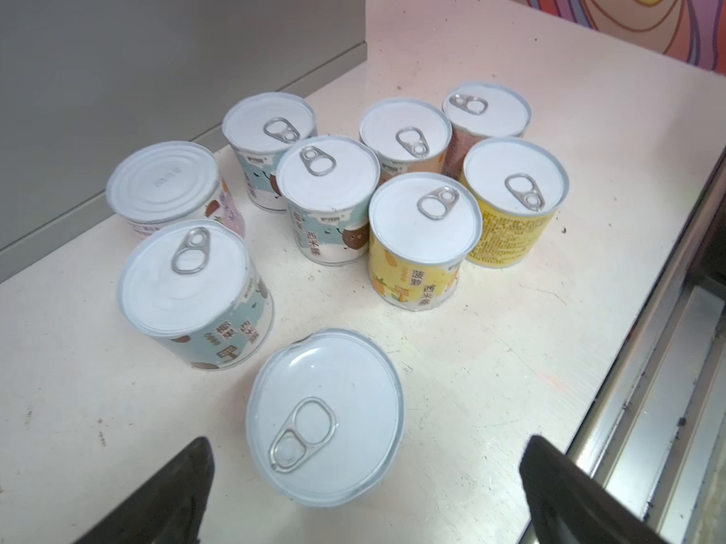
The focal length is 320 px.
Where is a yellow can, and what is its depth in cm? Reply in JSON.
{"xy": [515, 179], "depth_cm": 22.9}
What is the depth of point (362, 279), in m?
0.26
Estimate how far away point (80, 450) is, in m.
0.20
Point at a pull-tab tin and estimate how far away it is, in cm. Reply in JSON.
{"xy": [290, 449], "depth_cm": 14.3}
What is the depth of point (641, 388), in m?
0.22
